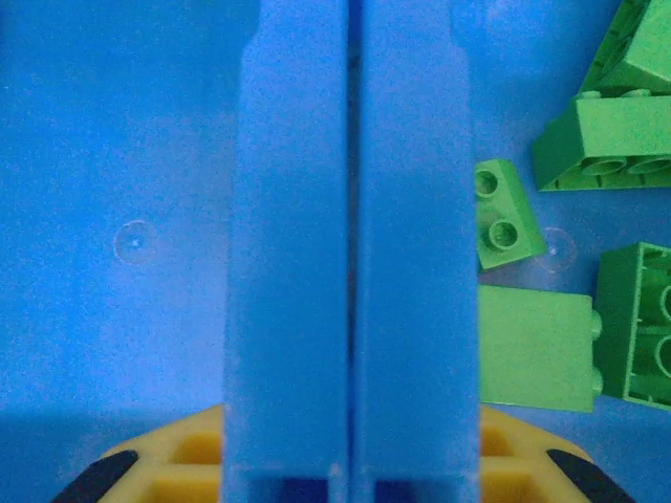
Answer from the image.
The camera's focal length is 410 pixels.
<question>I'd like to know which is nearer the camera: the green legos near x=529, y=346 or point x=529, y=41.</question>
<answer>the green legos near x=529, y=346</answer>
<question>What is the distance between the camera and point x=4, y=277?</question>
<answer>146 mm</answer>
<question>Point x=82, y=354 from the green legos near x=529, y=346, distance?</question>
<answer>145 mm</answer>
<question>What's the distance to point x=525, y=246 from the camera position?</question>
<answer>119 mm</answer>
